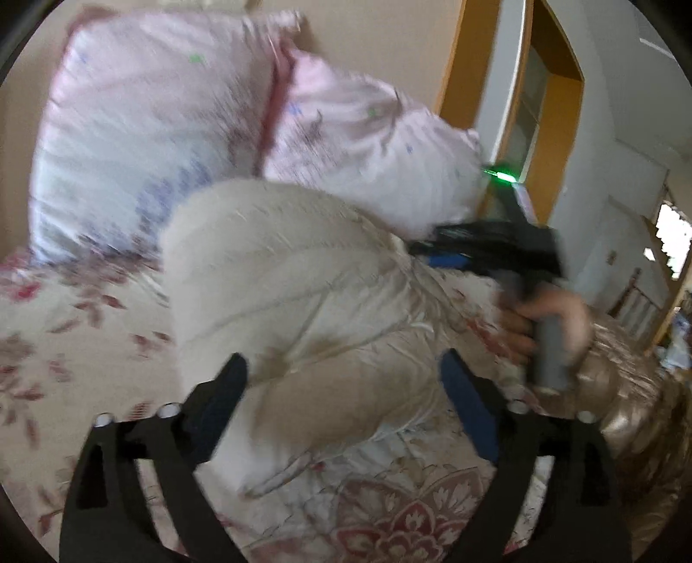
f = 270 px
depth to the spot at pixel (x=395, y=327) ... 0.162 metres
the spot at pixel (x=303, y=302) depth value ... 0.152 metres
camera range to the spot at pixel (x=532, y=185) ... 1.392 metres
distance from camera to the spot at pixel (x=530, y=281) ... 0.158 metres
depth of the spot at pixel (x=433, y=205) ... 0.482 metres
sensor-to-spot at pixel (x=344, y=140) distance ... 0.392 metres
